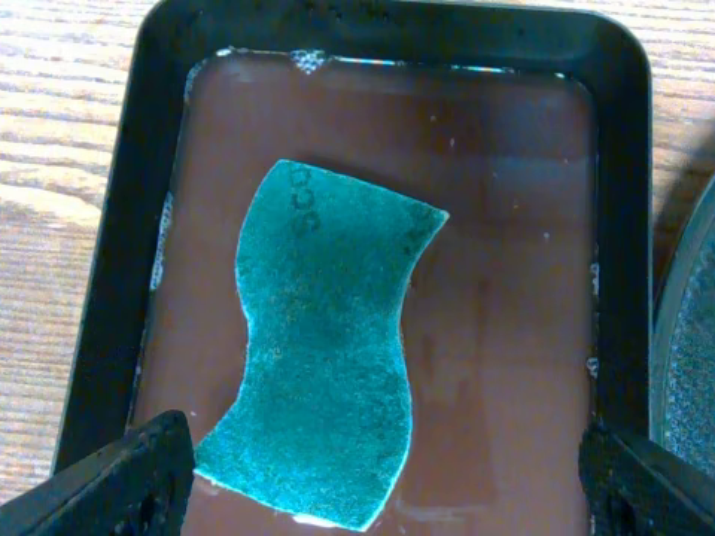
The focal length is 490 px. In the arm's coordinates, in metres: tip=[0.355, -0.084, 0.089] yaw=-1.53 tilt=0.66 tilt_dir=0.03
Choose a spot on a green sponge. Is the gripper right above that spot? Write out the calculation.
Green sponge: pixel (304, 447)
Spot straight below the gripper: (381, 410)
Error right in the image ≈ -0.026 m
Error up in the image ≈ -0.012 m
Image right, in the arm's axes = (cos(yaw), sin(yaw)) = (cos(-1.53), sin(-1.53)) = (0.041, -0.999)
Image up, in the arm's axes = (-sin(yaw), cos(yaw)) = (0.999, 0.041)
Move = error right × image right + error up × image up = -0.026 × (0.041, -0.999) + (-0.012) × (0.999, 0.041) = (-0.013, 0.025) m
New position = tip + move = (0.355, -0.084) + (-0.013, 0.025) = (0.342, -0.059) m
Distance to move = √((-0.013)² + 0.025²) = 0.028 m
Lined up (within 0.02 m)? 0.028 ≥ 0.02, so no
